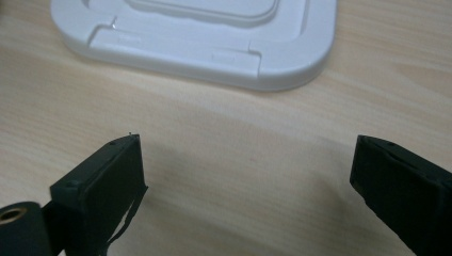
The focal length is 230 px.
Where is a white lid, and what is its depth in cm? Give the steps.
Position in the image: (248, 44)
Opposite edges: (68, 45), (331, 45)
Size in pixels = 331 − 68 = 263 px
Physical size ≈ 14.7 cm
Depth = focal length × physical size / size in pixels = 230 × 14.7 / 263 = 12.9 cm
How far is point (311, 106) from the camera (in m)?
0.124
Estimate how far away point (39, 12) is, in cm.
14.9
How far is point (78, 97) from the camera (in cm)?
12.3
